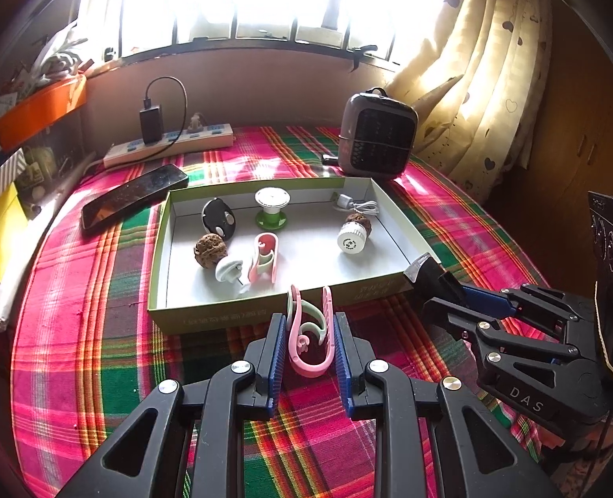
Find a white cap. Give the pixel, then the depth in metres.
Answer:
(351, 237), 0.227 metres

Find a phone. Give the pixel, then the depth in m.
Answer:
(133, 193), 0.255 m

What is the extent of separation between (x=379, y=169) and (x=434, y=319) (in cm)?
27.4

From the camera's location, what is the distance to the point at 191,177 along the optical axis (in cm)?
31.0

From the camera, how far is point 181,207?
0.238 meters

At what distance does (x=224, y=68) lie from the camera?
0.417m

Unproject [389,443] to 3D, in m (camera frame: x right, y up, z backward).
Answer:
(0.021, -0.048, -0.043)

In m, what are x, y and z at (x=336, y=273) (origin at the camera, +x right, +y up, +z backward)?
(0.028, -0.022, -0.221)

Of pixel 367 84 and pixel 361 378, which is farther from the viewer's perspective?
pixel 367 84

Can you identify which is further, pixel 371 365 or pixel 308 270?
pixel 308 270

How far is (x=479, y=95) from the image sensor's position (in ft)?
1.658

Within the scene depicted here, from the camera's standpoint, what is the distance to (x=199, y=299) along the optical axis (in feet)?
0.590

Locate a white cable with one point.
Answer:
(355,205)

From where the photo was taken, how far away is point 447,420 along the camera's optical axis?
4.8 centimetres

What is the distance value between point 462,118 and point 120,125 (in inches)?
38.55

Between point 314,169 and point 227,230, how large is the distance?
7.66 inches

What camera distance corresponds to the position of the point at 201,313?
143mm

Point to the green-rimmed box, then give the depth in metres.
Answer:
(213, 316), 0.149 metres

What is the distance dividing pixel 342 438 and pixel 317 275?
0.450 feet

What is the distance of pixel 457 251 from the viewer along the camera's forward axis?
27.6cm

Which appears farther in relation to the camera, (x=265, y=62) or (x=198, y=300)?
(x=265, y=62)
